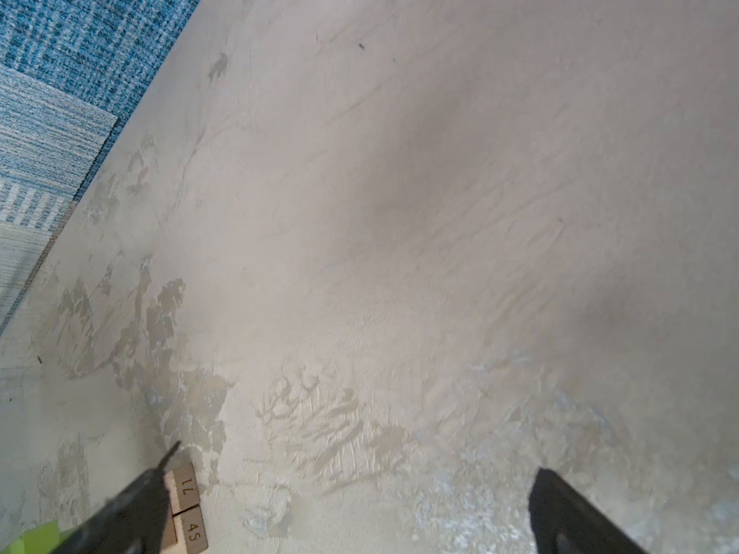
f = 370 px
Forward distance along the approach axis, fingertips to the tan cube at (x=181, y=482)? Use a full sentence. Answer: The tan cube at (x=181, y=482) lies ahead of the gripper tips, along the gripper axis, by 4.1 inches.
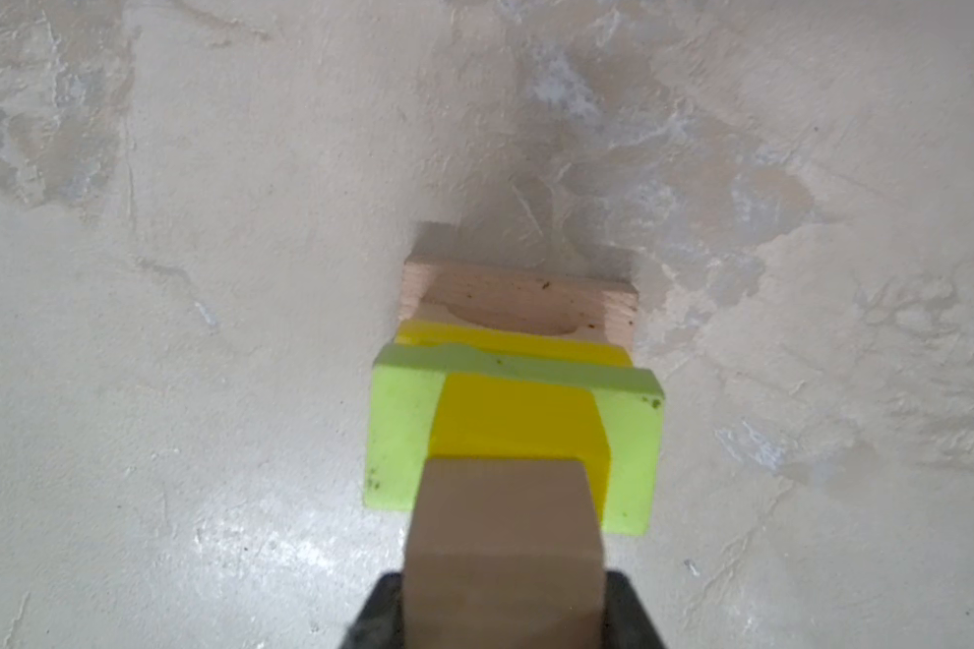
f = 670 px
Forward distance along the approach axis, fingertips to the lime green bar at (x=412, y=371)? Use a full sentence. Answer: The lime green bar at (x=412, y=371) lies ahead of the gripper tips, along the gripper axis, by 1.9 inches.
